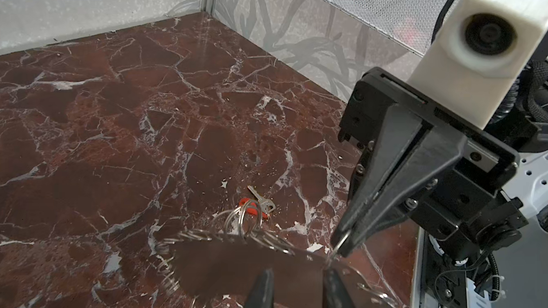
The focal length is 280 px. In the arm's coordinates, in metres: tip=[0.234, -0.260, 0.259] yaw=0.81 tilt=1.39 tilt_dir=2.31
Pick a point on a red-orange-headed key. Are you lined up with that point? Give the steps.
Red-orange-headed key: at (259, 205)
Going straight down, the gripper lands: below the picture
Gap right in the picture ≈ 0.029 m
Gap up in the picture ≈ 0.215 m
Picture right, in the arm's axes = (cos(yaw), sin(yaw)) = (cos(0.81), sin(0.81)) = (0.689, 0.724)
Picture up, in the arm's axes = (-sin(yaw), cos(yaw)) = (-0.724, 0.689)
Move = gap right * picture right + gap up * picture up = 0.029 * (0.689, 0.724) + 0.215 * (-0.724, 0.689) = (-0.136, 0.169) m
Goal = tip + move = (0.234, -0.260) + (-0.136, 0.169) = (0.098, -0.091) m
Length of the move = sqrt((-0.136)^2 + 0.169^2) = 0.217 m
Lined up (within 0.02 m)? 0.217 >= 0.02, so no
